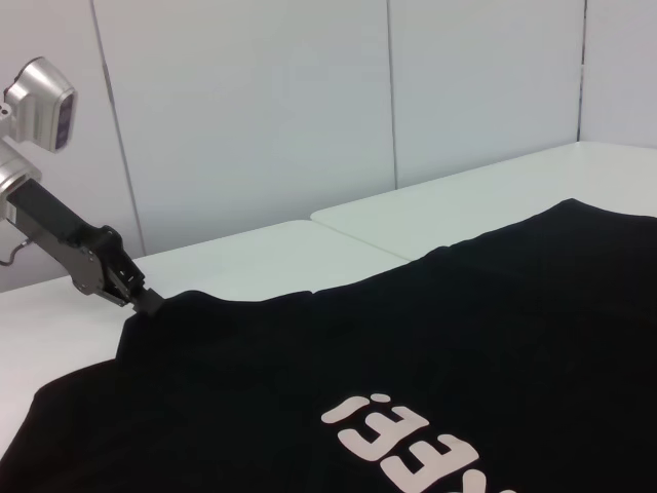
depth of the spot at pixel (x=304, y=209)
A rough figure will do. I'd say 36 in.
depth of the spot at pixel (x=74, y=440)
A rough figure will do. I'd say 16 in.
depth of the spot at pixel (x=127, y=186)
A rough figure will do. I'd say 31 in.
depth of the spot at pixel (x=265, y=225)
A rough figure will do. I'd say 35 in.
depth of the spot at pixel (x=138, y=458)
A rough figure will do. I'd say 15 in.
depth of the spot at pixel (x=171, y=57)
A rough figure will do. I'd say 30 in.
